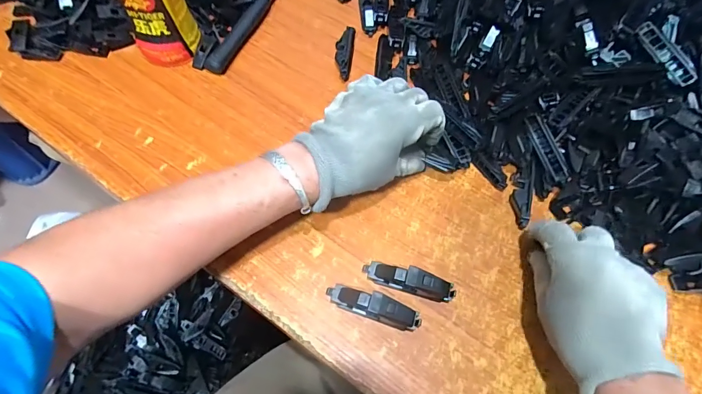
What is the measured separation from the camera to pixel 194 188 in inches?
11.18

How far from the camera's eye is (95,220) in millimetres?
252

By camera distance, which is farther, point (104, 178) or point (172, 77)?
point (172, 77)

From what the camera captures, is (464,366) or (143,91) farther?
(143,91)

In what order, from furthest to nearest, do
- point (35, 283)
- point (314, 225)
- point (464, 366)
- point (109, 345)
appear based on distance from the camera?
point (109, 345), point (314, 225), point (464, 366), point (35, 283)

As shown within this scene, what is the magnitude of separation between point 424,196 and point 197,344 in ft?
1.711

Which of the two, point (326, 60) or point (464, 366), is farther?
point (326, 60)

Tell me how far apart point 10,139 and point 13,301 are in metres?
0.970

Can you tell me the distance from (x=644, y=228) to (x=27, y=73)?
67.4 cm

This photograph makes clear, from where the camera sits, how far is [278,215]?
0.305 meters

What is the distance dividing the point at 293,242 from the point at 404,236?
0.107 metres

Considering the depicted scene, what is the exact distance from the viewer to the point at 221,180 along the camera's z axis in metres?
0.295

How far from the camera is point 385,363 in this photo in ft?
1.049

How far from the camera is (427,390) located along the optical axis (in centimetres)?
31.1

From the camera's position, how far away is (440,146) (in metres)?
0.409

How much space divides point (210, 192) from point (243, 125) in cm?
16.1

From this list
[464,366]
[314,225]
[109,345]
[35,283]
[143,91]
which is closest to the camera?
[35,283]

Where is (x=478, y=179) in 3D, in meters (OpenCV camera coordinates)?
(0.135, -0.019, 0.409)

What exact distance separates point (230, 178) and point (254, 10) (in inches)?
11.24

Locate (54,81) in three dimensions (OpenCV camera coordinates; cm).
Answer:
(-33.5, -13.1, 43.7)

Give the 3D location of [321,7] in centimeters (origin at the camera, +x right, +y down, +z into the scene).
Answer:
(-4.0, -25.6, 52.2)

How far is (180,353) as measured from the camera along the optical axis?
66.2cm

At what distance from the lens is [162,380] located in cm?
63.9
